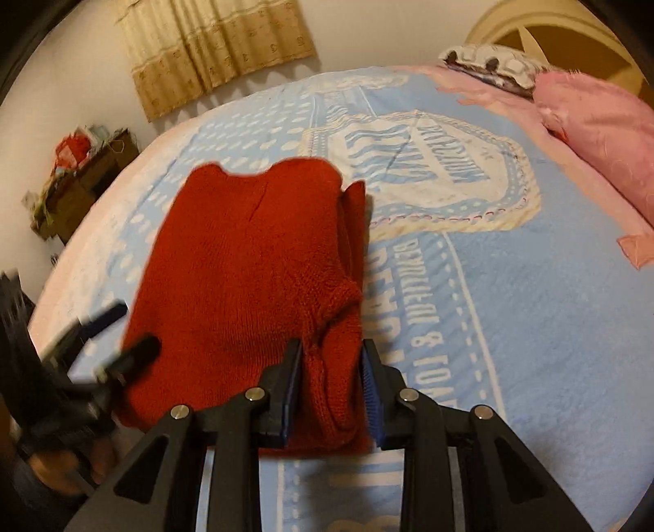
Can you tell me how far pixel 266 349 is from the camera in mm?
122

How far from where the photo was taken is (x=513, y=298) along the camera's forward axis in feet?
0.447

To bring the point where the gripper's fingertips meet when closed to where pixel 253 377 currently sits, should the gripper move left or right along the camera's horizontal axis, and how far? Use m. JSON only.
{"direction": "left", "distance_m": 0.041}

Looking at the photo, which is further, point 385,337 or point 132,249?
point 132,249

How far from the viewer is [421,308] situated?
0.155 m

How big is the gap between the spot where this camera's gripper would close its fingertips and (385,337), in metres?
0.039

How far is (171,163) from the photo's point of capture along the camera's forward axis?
50.2 centimetres

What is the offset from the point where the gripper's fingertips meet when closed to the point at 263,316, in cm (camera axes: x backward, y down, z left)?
(0.3, -1.9, 3.5)

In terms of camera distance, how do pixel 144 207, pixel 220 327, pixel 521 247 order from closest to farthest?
pixel 220 327 → pixel 521 247 → pixel 144 207

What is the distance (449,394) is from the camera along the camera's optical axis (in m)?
0.114

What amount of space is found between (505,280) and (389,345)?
0.097m

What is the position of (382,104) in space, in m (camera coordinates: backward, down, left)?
(-0.410, -0.360, -0.107)

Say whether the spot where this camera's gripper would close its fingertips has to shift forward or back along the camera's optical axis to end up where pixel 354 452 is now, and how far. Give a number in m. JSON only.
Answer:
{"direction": "back", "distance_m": 0.021}

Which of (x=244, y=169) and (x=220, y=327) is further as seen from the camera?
(x=244, y=169)

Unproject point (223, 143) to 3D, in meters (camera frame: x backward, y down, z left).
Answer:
(-0.472, -0.316, 0.240)

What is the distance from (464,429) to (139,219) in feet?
1.731

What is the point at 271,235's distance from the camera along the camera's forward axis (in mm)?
149

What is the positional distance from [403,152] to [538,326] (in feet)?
0.837

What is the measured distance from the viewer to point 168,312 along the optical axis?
0.479 feet

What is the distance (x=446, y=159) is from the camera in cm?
25.8

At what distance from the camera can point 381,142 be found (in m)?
0.305

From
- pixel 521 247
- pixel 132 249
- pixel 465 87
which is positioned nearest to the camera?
pixel 521 247

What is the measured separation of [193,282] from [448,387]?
0.169 meters

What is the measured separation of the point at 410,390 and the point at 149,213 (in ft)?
1.596

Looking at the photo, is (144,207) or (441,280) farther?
(144,207)

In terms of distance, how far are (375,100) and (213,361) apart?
56.3cm

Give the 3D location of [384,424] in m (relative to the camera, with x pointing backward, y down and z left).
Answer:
(-0.066, 0.043, -0.017)
